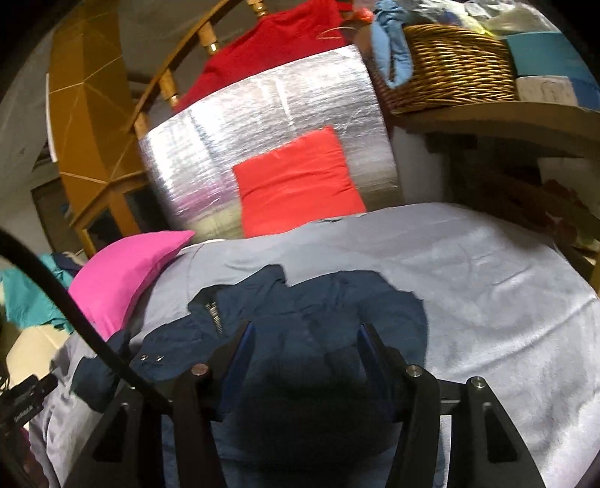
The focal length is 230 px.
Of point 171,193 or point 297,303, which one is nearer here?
point 297,303

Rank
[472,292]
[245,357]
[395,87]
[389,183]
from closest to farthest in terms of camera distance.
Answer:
[245,357] → [472,292] → [395,87] → [389,183]

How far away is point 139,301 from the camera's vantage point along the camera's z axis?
0.503 metres

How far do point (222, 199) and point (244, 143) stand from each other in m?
0.247

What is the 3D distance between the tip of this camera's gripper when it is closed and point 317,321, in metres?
0.129

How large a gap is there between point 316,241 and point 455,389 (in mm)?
459

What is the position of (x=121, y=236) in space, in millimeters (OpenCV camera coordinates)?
(-761, -115, 735)

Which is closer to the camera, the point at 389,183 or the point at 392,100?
the point at 392,100

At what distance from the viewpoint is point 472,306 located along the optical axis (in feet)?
0.729

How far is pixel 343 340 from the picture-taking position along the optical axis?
0.211 m

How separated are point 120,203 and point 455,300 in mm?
1054

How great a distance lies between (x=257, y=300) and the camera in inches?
12.90

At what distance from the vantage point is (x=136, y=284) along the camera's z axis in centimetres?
44.5

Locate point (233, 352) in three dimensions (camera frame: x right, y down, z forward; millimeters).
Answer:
(-30, 38, 90)

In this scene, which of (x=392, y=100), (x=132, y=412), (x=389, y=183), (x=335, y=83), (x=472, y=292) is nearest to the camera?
(x=132, y=412)

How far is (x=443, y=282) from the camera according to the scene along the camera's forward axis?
27.4cm

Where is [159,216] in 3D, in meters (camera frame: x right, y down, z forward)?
(-0.649, -0.217, 0.879)

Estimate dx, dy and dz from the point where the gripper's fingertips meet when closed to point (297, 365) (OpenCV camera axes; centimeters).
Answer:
(-0.7, 6.2, 8.0)

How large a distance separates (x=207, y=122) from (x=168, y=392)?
2.990 feet

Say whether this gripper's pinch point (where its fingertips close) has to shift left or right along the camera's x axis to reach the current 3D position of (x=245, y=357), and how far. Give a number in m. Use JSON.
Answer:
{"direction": "left", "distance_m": 0.028}

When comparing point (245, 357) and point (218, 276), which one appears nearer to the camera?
point (245, 357)

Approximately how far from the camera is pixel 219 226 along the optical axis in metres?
0.931

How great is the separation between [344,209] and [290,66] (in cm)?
55.9

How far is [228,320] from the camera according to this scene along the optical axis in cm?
31.3

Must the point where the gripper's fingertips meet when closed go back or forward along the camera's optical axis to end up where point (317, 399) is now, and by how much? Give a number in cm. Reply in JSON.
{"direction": "forward", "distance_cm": 4.2}

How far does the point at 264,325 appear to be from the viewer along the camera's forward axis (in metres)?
0.283

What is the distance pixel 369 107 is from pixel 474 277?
0.675 m
